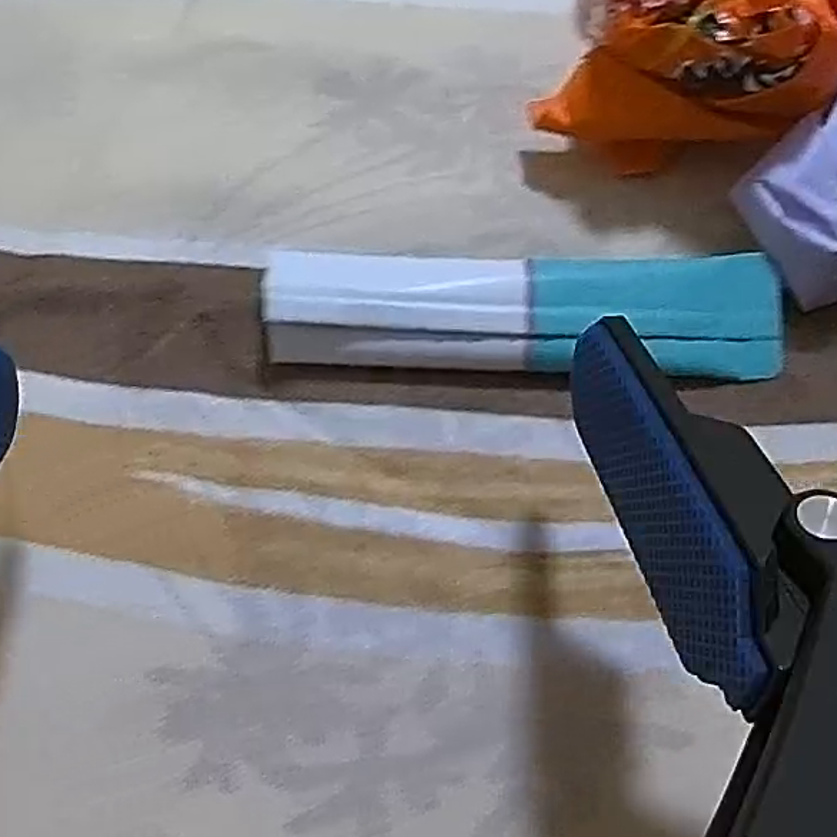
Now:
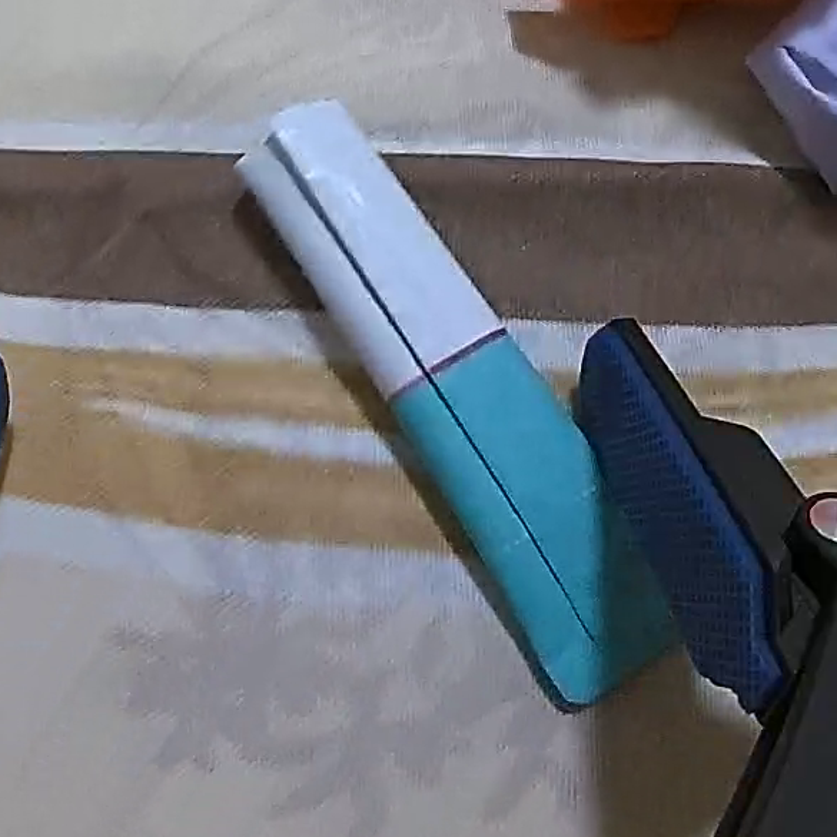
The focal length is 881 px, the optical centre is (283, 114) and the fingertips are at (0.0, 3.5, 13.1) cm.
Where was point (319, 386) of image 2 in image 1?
[342, 466]
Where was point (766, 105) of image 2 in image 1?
[744, 233]
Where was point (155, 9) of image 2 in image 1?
[209, 136]
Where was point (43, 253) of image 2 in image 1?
[103, 346]
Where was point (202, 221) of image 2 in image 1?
[248, 325]
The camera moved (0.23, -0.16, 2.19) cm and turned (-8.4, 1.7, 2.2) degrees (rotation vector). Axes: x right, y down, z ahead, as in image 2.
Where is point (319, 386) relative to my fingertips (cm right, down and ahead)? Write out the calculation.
Same point in image 1: (342, 466)
Lens distortion: too large to triangulate
Estimated depth ≈ 12.0 cm
Right of the camera = (x - centre x) × depth / focal length = (319 - 283) × 12.0 / 881 = 0.5 cm
Down from the camera = (y - centre y) × depth / focal length = (386 - 114) × 12.0 / 881 = 3.7 cm
From the fingertips = (right, down, depth) - fingertips = (0.5, 3.7, 12.0) - (0.0, 3.5, 13.1) = (0.5, 0.2, -1.1) cm
Between the fingers? yes
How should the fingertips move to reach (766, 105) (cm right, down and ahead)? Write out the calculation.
Same point in image 1: (744, 233)
Lens distortion: large, but it mostly cancels out here
Corrected for the turn = (744, 233) rotated by (8.4, -1.7, -2.2) degrees = (710, 86)
Parallax in x = 710 - 766 = -56 px
Pixels from centre = 710 - 283 = 427 px
Depth = (focal length × move right - pixels from centre × move ahead) / parallax = (881 × 0.23 - 427 × 2.19) / (-56) = (202.63 - 935.13) / (-56) = -732.5 / (-56) = 13.1 cm
Right of the camera ≈ 8.0 cm
Down from the camera ≈ -0.2 cm
From the fingertips = (right, down, depth) - fingertips = (8.0, -0.2, 13.1) - (0.0, 3.5, 13.1) = (8.0, -3.7, 0.0) cm
Between the fingers? no
